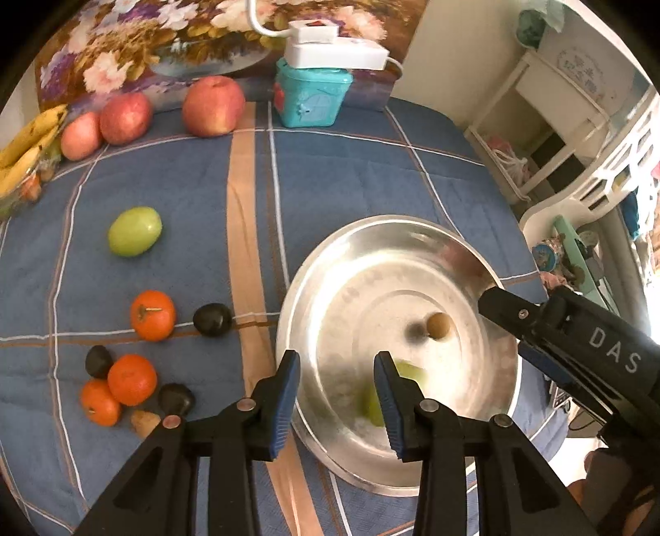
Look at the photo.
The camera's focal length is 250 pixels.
distance the teal box @ (312, 96) to the surface at (451, 411) = 12 inches
the steel bowl @ (330, 268) depth (from camera) = 8 inches
farther from viewpoint the teal box @ (312, 96) vs the small brown round fruit @ (438, 325) = the teal box
the surface at (519, 412) depth = 9 inches
which farther the surface at (328, 414) vs the surface at (408, 335) = the surface at (408, 335)
